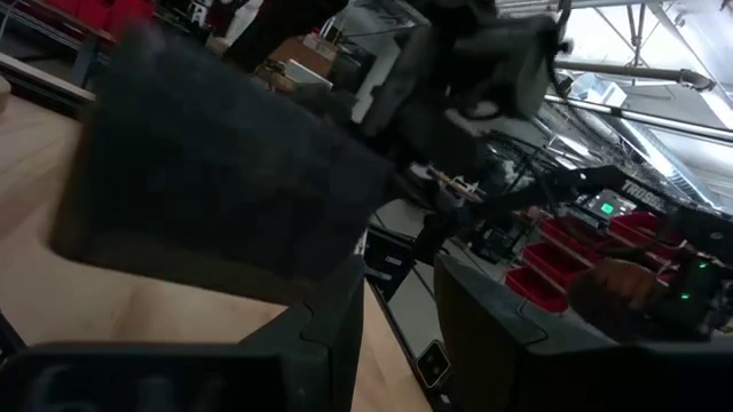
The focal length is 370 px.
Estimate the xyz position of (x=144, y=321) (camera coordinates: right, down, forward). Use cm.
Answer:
(-20.0, 9.9, 32.7)

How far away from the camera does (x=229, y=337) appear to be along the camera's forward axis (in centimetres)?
36.5

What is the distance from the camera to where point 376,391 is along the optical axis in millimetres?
407

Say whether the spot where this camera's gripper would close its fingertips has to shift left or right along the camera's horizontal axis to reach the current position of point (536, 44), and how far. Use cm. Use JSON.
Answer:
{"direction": "right", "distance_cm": 11.2}

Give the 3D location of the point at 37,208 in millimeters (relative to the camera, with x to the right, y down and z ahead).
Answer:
(-342, -1, 377)

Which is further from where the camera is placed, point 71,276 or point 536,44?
point 71,276

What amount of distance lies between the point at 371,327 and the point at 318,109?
356 mm

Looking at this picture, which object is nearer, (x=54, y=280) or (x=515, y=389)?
(x=515, y=389)

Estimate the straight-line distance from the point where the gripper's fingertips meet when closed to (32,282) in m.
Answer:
0.35

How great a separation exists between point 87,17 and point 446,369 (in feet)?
8.69

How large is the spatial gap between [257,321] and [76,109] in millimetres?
499

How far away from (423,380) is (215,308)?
0.856 ft

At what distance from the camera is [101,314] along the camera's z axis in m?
0.31

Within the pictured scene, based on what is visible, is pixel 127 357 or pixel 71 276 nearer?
pixel 127 357

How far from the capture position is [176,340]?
1.079 feet

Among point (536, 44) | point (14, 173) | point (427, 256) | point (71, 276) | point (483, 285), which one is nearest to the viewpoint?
point (483, 285)

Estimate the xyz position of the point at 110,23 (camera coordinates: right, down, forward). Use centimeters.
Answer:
(-149.5, -107.7, 211.5)

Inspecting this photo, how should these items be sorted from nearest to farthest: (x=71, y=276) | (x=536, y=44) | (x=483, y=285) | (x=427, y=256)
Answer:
1. (x=483, y=285)
2. (x=536, y=44)
3. (x=71, y=276)
4. (x=427, y=256)

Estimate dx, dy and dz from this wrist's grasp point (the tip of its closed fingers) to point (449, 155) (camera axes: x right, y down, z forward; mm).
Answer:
(49, -60, 165)

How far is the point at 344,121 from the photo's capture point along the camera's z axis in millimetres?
265

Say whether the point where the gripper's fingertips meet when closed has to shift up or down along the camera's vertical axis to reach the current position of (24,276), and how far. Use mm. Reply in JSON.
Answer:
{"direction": "down", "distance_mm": 36}

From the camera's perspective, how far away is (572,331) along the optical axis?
0.205 ft

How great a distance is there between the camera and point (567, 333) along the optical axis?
6.2 centimetres

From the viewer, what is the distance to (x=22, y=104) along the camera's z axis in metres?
0.55

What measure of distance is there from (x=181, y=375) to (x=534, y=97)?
0.31 metres

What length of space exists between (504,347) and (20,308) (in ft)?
1.18

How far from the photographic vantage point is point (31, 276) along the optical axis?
0.30m
